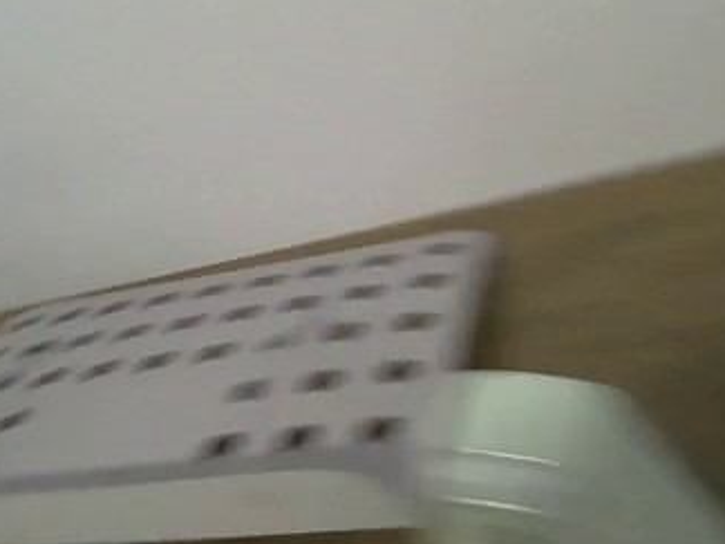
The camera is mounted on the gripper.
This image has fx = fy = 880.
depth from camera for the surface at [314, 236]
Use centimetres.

About 64.4 centimetres.

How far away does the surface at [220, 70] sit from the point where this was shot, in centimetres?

I'd say 55.6 centimetres.

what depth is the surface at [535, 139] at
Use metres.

About 0.561 metres.

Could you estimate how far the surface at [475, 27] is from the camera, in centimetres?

It's roughly 51.2 centimetres from the lens.

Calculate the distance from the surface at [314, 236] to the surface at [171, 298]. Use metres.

Around 0.113 metres.

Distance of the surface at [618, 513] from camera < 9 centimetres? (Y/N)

N

